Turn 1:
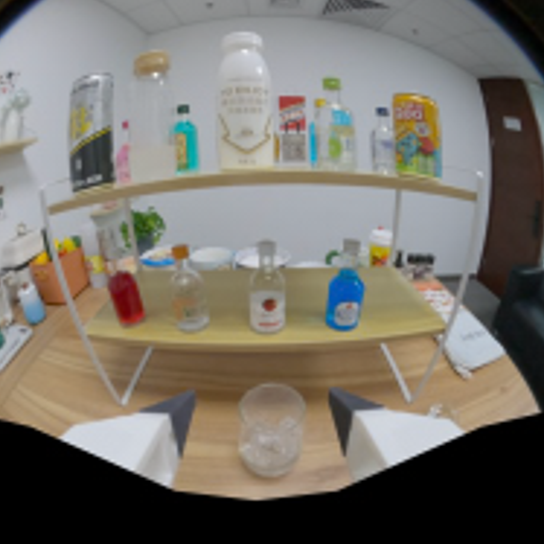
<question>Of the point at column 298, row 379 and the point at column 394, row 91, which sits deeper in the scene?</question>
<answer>point at column 394, row 91</answer>
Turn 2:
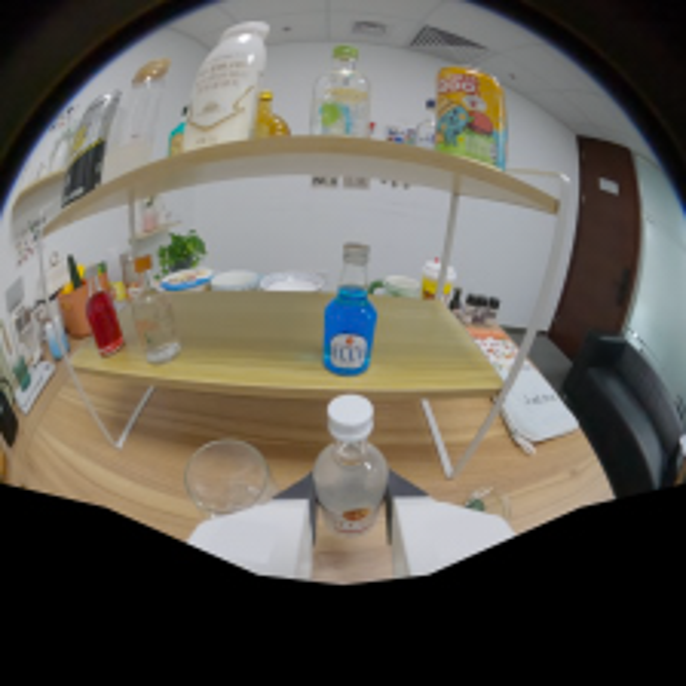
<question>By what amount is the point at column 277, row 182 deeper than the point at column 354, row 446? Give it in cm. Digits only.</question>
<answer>150.4</answer>
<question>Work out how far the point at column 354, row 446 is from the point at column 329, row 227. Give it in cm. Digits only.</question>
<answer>193.8</answer>
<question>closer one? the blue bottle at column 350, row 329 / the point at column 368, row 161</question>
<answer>point at column 368, row 161</answer>
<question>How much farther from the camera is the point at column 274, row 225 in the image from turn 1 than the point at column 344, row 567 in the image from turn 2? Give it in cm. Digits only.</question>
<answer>188.0</answer>
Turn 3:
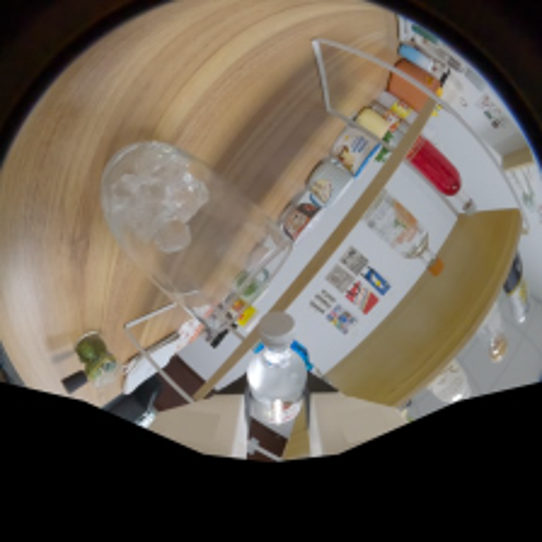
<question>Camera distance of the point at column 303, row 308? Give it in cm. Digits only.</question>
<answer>209.1</answer>
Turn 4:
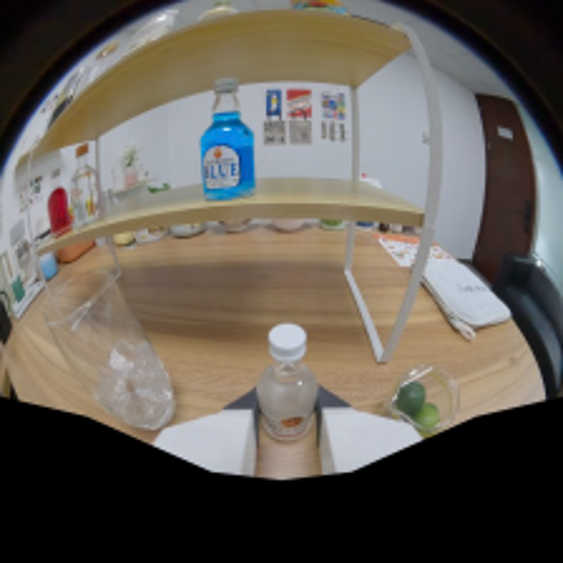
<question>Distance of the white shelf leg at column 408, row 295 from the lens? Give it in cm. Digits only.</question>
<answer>15.5</answer>
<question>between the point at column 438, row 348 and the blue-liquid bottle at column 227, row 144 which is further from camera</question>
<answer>point at column 438, row 348</answer>
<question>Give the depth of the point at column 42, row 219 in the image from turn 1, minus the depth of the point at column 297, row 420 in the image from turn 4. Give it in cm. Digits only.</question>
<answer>65.0</answer>
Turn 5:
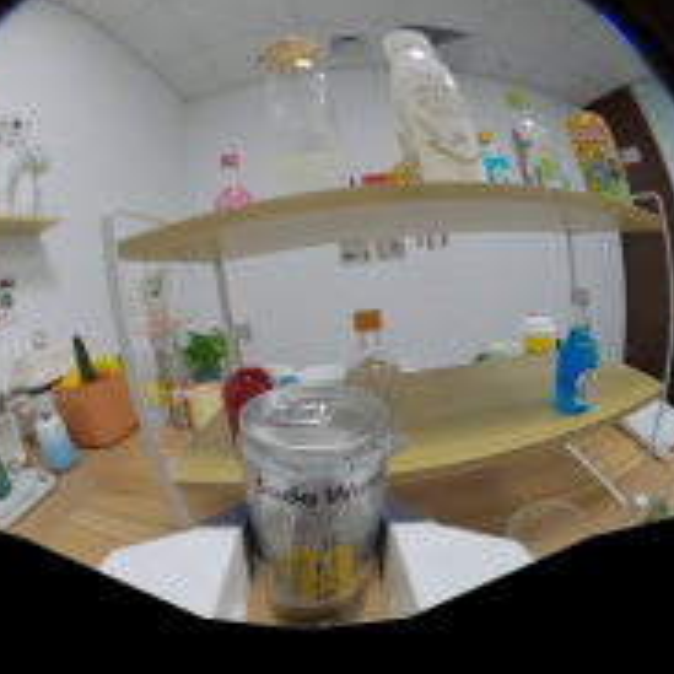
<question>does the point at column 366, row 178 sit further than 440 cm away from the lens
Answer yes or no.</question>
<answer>no</answer>
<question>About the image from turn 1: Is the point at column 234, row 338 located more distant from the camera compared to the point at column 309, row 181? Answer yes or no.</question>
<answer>yes</answer>
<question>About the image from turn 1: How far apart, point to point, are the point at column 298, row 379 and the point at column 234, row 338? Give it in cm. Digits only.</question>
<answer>19.8</answer>
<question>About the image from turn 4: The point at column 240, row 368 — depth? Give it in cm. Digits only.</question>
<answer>21.1</answer>
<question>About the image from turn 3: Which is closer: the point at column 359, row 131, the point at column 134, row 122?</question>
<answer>point at column 134, row 122</answer>
